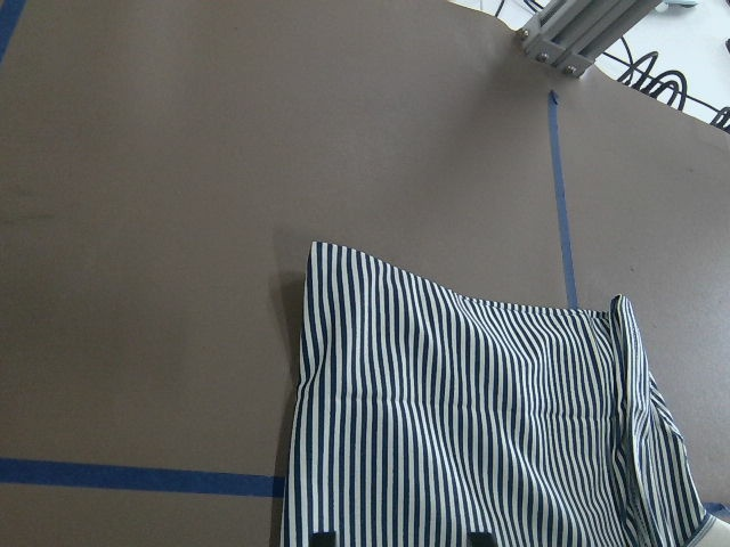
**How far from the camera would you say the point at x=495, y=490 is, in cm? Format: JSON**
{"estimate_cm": 31.8}

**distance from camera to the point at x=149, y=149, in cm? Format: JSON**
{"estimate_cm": 30.2}

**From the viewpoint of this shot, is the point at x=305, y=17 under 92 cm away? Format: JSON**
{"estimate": true}

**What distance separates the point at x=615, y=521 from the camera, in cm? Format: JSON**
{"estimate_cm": 35.0}

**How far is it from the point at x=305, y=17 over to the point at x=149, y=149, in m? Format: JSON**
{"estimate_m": 0.164}

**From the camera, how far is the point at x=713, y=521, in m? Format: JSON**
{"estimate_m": 0.371}

